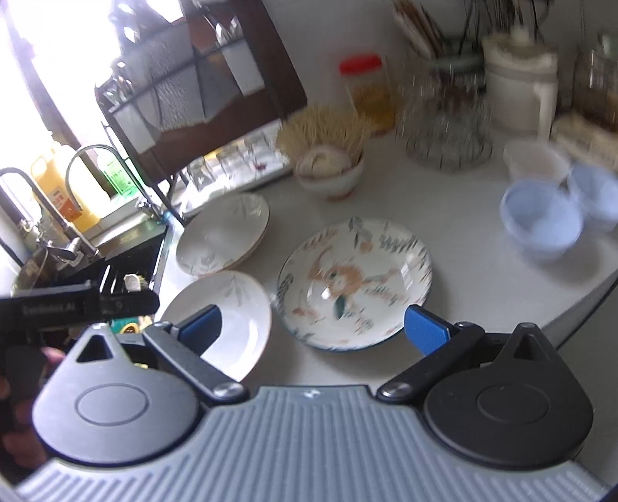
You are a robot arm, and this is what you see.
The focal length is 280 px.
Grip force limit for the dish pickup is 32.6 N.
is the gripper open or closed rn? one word open
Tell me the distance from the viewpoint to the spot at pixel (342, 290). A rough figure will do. 347mm
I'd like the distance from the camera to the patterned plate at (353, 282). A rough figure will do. 349mm
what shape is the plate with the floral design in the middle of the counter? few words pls round
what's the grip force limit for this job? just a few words 32.6 N
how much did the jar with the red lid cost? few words can't tell from the photo
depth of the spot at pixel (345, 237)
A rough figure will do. 383mm
